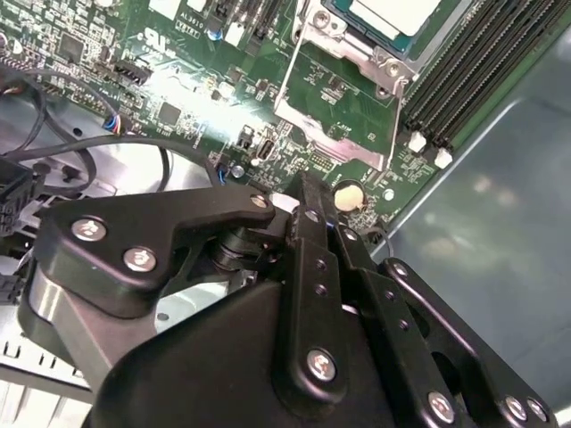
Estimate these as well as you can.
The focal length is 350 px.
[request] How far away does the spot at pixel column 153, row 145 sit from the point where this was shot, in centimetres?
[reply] roughly 23 cm
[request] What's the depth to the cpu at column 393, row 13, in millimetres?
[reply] roughly 174 mm
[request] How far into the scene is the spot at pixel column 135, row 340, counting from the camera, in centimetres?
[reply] roughly 6 cm
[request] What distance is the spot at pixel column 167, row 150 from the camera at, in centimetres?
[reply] roughly 23 cm
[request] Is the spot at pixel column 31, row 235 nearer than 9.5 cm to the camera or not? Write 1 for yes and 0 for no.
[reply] 0
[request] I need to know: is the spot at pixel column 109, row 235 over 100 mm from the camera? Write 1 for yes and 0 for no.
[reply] 0
